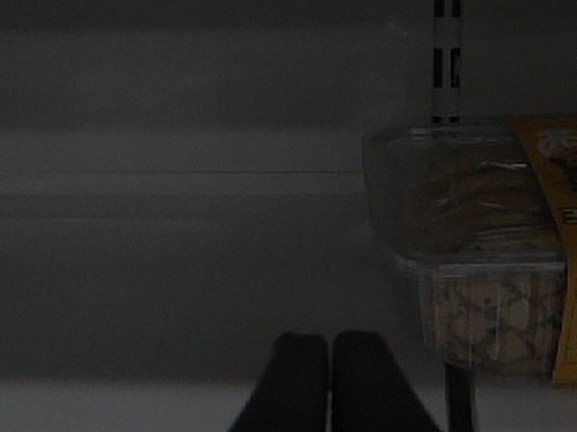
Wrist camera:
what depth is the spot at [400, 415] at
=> 9.4 cm.
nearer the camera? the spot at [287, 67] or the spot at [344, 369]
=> The spot at [344, 369].
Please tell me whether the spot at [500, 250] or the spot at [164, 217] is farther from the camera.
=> The spot at [164, 217].
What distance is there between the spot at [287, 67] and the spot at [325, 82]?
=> 2.7 cm.
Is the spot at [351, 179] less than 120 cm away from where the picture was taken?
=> Yes.
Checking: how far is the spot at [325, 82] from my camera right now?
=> 61.1 cm.
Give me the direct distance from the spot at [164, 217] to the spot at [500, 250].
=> 28.4 cm.
